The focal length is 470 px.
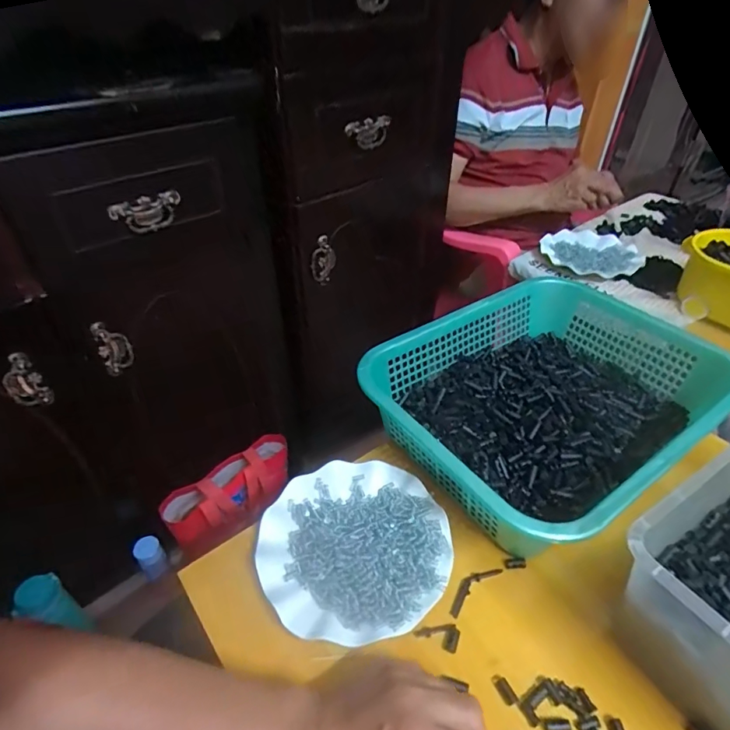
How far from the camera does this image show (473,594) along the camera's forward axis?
0.433 meters

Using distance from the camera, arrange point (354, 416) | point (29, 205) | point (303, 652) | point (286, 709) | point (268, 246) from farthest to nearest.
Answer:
point (354, 416) > point (268, 246) > point (29, 205) > point (303, 652) > point (286, 709)

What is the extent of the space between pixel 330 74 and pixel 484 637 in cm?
69.7

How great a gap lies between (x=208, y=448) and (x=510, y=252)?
28.93 inches

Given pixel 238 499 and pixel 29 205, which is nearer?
pixel 29 205

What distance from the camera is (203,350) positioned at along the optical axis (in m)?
0.801

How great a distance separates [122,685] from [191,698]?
4.6cm

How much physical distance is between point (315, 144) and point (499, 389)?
42.7 centimetres

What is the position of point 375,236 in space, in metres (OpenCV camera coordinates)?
(0.018, -0.223, 0.814)

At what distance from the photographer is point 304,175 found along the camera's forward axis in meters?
0.681

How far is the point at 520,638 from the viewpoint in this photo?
1.338 feet

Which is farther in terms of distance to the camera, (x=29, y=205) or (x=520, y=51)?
(x=520, y=51)

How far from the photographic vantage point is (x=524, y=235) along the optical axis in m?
1.063

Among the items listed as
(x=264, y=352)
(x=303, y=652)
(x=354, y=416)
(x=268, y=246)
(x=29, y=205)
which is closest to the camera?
(x=303, y=652)

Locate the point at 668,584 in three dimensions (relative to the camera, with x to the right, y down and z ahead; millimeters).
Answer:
(199, 143, 305)

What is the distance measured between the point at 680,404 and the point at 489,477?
302mm

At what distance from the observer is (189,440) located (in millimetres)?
856

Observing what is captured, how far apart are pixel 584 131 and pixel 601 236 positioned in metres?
0.780

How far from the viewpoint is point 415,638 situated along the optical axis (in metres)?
0.404

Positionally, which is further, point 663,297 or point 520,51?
point 520,51

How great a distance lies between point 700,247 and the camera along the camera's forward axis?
2.548 ft

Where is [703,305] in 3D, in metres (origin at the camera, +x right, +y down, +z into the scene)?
(0.554, -0.097, 0.764)

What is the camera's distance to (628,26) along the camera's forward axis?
1.357 m
